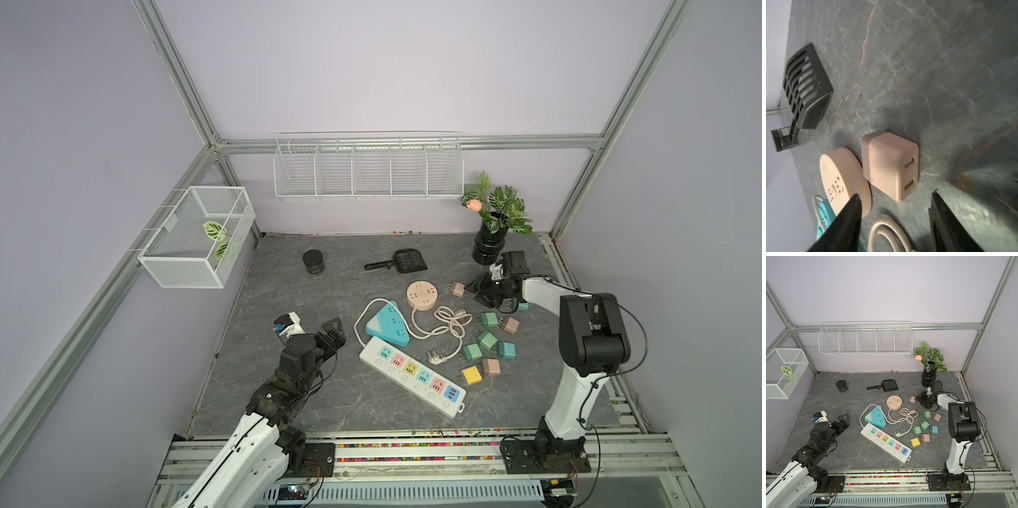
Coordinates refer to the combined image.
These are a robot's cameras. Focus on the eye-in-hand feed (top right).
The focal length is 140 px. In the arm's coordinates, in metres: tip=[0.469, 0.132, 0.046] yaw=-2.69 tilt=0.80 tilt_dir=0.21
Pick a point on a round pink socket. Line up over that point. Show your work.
Round pink socket: pixel (842, 178)
Going straight down, the gripper lands at: (906, 193)
Error right in the image: about -0.086 m
Error up in the image: about -0.027 m (as if seen from straight overhead; perspective puts the point's pixel above the landing spot)
Image right, in the arm's axes = (cos(yaw), sin(yaw)) = (cos(-2.69), sin(-2.69)) = (-0.900, -0.436)
Image up, in the arm's axes = (-sin(yaw), cos(yaw)) = (0.436, -0.900)
Move = error right * image right + error up * image up = -0.086 * (-0.900, -0.436) + (-0.027) * (0.436, -0.900) = (0.066, 0.062) m
Target = tip + move = (0.469, 0.132) + (0.066, 0.062) = (0.535, 0.194) m
Length of the move = sqrt(0.066^2 + 0.062^2) = 0.091 m
Lined up already (within 0.02 m)? 0.091 >= 0.02, so no
